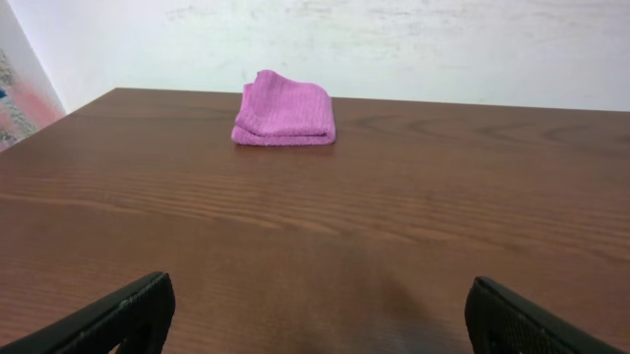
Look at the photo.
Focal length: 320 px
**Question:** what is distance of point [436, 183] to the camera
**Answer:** About 15.5 inches

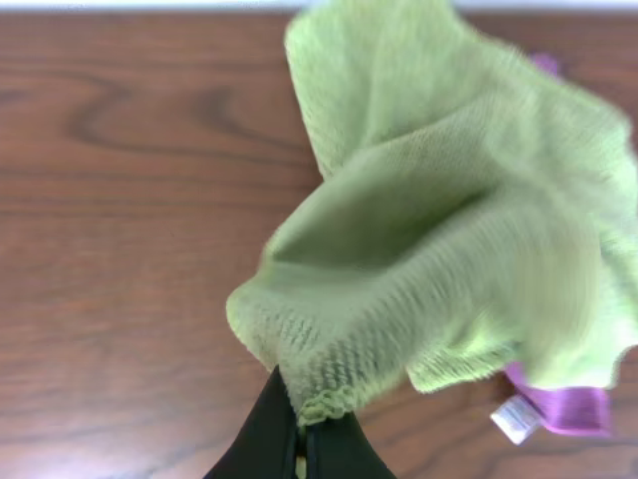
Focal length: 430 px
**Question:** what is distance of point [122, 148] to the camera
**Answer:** About 11.8 inches

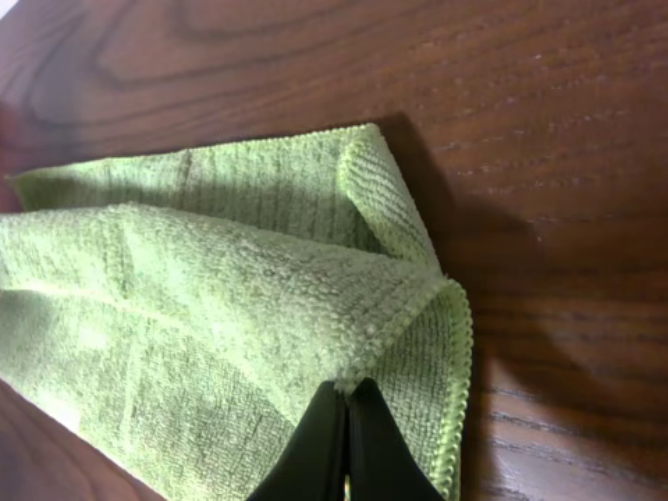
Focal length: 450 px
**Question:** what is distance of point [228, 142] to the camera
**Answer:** About 7.3 inches

